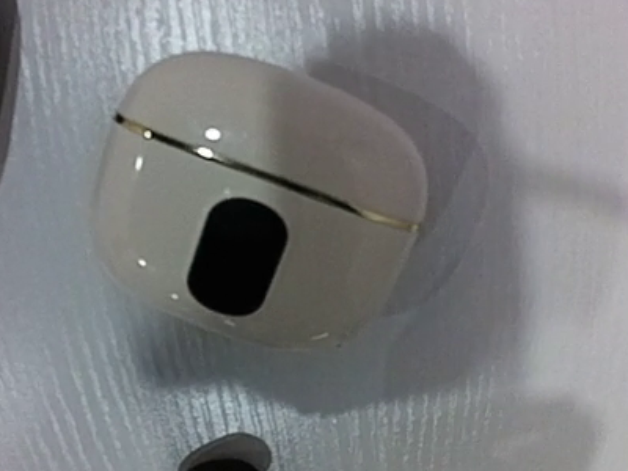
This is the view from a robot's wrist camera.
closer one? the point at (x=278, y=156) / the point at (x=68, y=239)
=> the point at (x=278, y=156)
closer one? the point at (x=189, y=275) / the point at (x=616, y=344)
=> the point at (x=189, y=275)
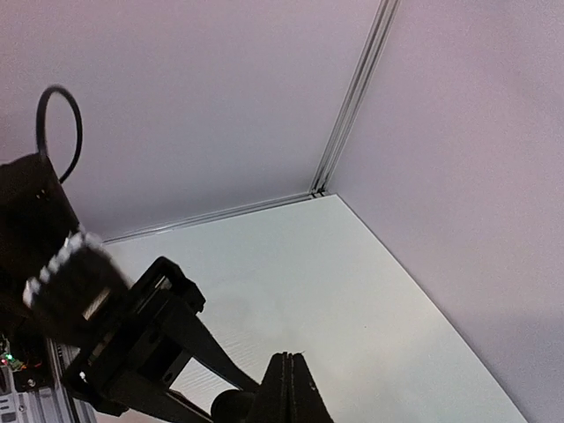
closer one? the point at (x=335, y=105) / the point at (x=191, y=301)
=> the point at (x=191, y=301)
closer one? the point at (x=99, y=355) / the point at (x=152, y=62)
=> the point at (x=99, y=355)
